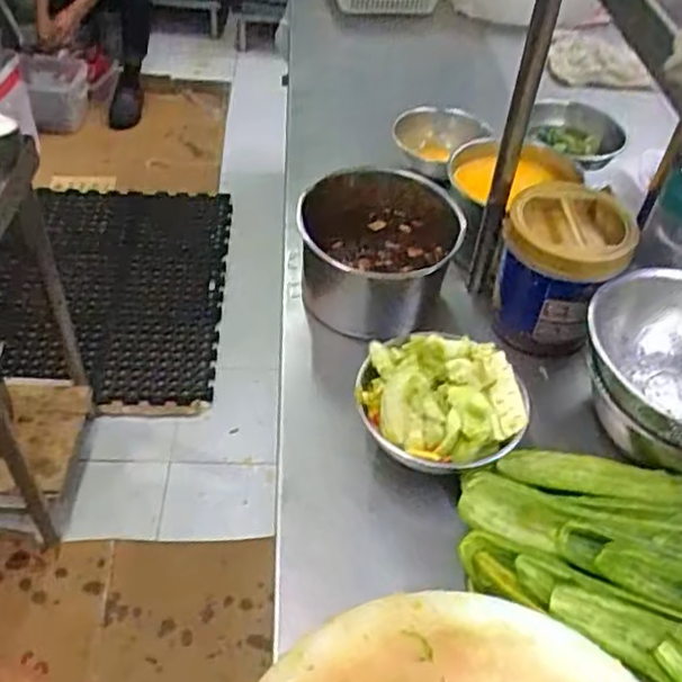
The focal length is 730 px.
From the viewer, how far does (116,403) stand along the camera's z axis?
1.934 m

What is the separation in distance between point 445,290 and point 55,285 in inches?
54.34

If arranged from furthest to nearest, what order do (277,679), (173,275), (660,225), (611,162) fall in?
(173,275), (611,162), (660,225), (277,679)

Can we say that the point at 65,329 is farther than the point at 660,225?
Yes

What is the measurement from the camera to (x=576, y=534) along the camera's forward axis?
0.653 metres

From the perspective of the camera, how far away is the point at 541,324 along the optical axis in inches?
32.95

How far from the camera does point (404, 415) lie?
70.0 centimetres

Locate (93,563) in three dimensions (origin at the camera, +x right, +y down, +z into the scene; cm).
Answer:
(-54.5, 49.0, 160.8)

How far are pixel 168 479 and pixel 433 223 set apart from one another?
3.698 feet

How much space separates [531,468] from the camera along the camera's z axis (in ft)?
2.473

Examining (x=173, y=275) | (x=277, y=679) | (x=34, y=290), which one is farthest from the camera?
(x=173, y=275)

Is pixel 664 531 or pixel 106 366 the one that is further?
pixel 106 366

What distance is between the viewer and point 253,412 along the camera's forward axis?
1883mm

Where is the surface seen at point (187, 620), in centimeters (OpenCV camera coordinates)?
(-32.2, 58.7, 153.1)

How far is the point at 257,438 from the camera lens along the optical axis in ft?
6.026

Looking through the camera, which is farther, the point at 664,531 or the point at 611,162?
the point at 611,162

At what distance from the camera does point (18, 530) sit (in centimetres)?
165.7

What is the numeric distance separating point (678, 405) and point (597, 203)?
0.242 meters

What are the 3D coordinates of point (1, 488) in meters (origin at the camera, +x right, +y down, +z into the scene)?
(-0.739, 0.323, 1.590)

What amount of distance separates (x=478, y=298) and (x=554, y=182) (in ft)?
0.617

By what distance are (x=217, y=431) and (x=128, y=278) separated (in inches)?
24.84

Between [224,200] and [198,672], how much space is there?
1.579 m

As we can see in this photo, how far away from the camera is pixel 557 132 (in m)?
1.170
